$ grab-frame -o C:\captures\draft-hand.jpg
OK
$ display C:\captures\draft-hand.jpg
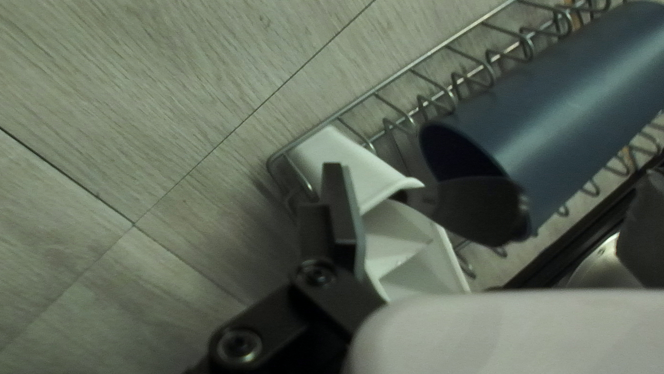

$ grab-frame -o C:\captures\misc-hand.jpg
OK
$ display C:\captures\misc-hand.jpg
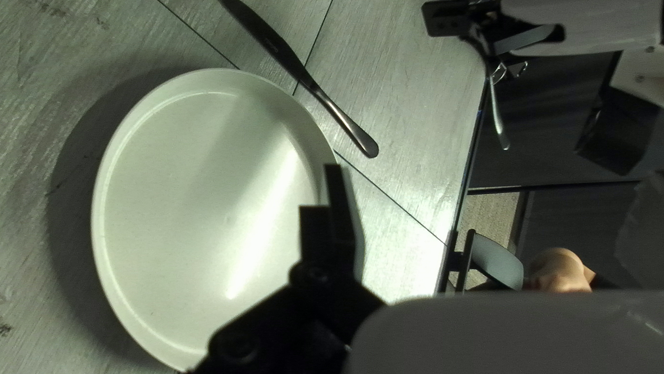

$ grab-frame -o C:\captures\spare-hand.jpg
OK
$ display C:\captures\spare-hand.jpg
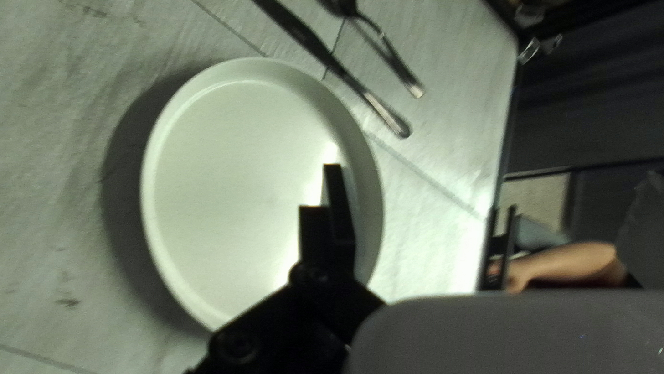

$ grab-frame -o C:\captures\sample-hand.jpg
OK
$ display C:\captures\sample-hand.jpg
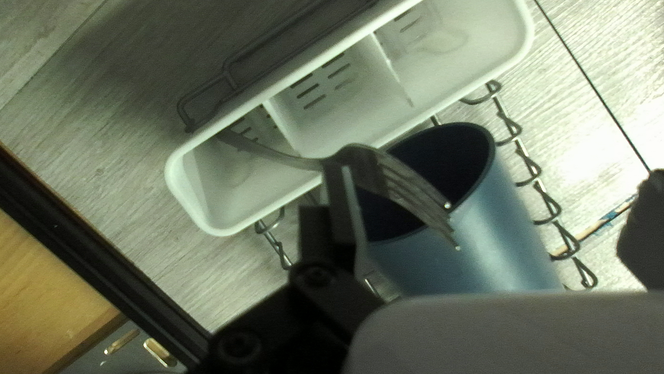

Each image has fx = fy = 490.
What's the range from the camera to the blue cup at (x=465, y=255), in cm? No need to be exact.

~23 centimetres

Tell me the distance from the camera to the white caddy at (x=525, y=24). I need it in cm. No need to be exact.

~21 centimetres

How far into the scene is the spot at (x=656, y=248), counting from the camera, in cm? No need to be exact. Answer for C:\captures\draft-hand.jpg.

~14 centimetres

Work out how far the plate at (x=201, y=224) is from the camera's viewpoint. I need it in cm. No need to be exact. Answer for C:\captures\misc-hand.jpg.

~41 centimetres

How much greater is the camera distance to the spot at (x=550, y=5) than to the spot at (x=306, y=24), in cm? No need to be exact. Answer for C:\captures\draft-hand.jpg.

~6 centimetres

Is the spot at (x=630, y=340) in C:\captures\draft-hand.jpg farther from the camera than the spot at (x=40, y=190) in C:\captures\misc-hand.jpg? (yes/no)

no

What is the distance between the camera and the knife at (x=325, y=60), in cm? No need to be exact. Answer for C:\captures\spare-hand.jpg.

~53 centimetres

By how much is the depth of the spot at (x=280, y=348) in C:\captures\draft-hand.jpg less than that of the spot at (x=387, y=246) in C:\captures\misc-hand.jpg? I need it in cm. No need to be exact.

49 centimetres

